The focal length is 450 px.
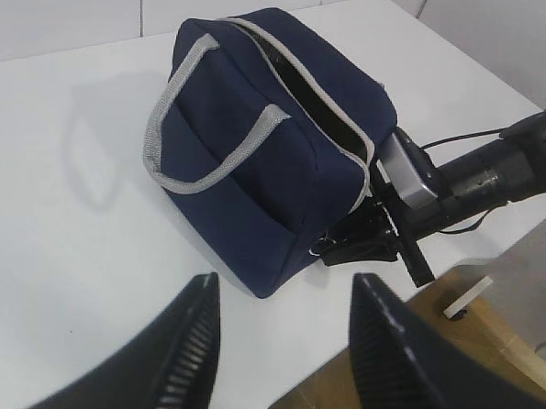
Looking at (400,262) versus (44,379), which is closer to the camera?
(44,379)

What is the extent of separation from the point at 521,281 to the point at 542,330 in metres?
0.159

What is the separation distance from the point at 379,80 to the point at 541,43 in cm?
44.7

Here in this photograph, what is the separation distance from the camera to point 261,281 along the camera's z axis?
0.472 meters

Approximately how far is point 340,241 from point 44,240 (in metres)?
0.308

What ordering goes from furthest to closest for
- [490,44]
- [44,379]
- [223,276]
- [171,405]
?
[490,44] → [223,276] → [44,379] → [171,405]

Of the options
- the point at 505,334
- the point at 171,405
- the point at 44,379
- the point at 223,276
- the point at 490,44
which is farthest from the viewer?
the point at 505,334

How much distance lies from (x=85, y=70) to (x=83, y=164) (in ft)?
0.619

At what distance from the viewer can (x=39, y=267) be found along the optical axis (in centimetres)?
46.1

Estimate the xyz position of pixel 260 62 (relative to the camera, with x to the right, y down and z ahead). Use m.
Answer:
(-0.011, -0.126, 0.397)

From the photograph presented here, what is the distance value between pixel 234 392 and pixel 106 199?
25.9 centimetres

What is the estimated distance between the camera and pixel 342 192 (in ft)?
1.253

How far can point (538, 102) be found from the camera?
1040 mm

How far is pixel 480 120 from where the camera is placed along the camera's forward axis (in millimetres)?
806

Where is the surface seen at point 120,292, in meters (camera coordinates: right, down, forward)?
(-0.154, 0.088, 0.464)

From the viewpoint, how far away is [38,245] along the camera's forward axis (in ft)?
1.558

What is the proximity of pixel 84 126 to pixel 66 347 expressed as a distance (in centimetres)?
29.4

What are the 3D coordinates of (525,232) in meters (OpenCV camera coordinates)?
(0.354, 0.039, 0.637)

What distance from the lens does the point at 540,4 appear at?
0.956m

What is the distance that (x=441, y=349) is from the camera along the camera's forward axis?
82 millimetres

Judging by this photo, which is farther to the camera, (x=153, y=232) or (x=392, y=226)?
(x=153, y=232)

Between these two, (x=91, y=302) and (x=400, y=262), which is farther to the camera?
(x=400, y=262)

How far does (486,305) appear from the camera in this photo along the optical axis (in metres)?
1.392
